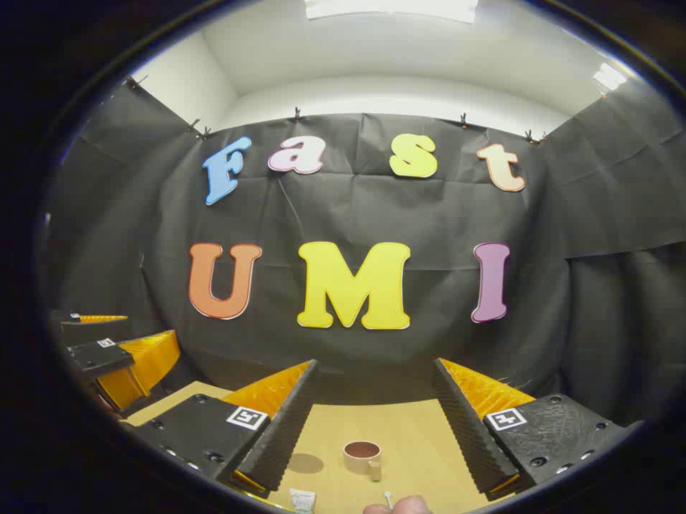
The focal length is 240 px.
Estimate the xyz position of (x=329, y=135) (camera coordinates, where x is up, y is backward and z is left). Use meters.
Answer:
(0.632, -0.955, 0.083)

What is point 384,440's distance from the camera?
0.452 m

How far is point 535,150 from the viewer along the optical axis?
86.4cm

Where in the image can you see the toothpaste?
(302, 500)

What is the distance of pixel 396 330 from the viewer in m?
0.665

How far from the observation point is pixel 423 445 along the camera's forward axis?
40.0 cm

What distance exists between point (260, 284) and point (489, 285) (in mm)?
786

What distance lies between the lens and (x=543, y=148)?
84.8 centimetres

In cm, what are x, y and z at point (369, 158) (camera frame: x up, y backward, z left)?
(45.9, -88.0, -9.2)

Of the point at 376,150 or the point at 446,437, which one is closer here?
the point at 446,437

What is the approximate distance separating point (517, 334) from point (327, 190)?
0.922 meters

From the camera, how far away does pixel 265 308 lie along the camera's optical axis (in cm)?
73.1

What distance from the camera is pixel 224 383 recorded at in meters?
0.677

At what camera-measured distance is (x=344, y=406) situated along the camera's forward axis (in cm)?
68.4

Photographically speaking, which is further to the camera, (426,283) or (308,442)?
(426,283)

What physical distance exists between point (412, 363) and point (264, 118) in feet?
4.724

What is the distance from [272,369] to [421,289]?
57.1cm

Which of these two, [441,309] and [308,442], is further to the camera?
[441,309]

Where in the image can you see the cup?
[361, 456]

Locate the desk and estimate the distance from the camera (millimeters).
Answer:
(414,428), 498 millimeters

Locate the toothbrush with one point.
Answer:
[388,498]
